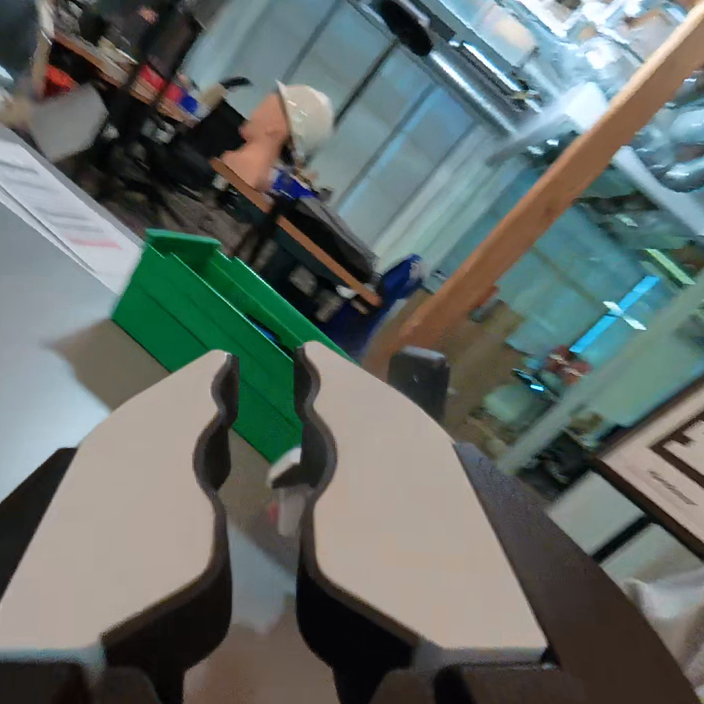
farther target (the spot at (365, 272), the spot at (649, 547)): The spot at (649, 547).
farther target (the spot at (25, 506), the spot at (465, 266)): The spot at (465, 266).
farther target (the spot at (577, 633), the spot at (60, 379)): The spot at (60, 379).
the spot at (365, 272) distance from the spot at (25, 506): 6.3ft.
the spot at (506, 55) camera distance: 16.7ft.
